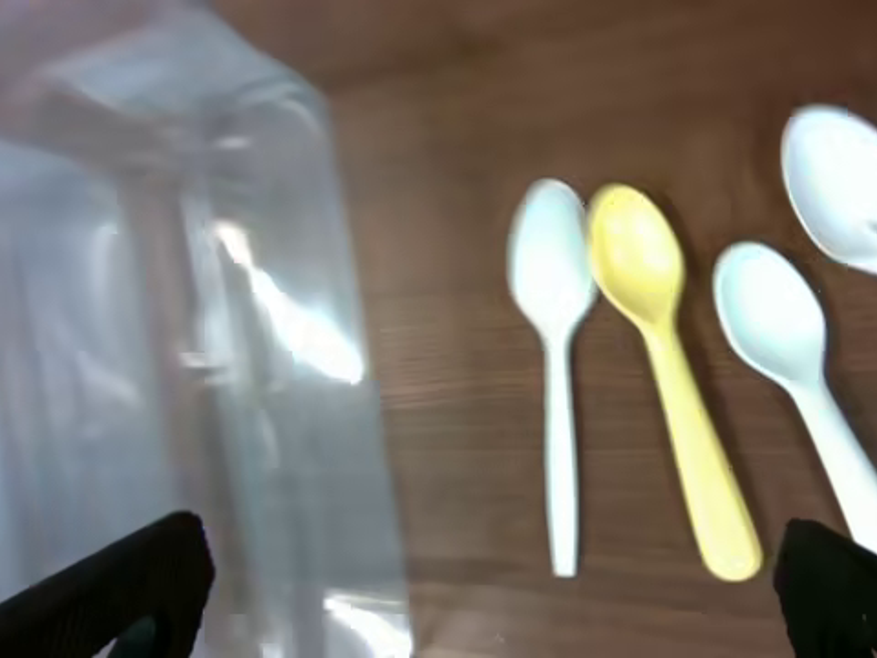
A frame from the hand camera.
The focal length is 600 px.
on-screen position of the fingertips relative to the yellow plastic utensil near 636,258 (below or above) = Below.
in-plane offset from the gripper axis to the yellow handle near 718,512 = 8.8 centimeters right, then 9.0 centimeters down.
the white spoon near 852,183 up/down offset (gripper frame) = 2.9 centimeters up.
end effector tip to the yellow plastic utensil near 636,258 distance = 16.6 centimeters.
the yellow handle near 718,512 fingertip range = 16.6 centimeters.
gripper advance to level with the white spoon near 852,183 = 14.7 centimeters.
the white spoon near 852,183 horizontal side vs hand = Right.
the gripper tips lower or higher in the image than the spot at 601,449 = Lower.
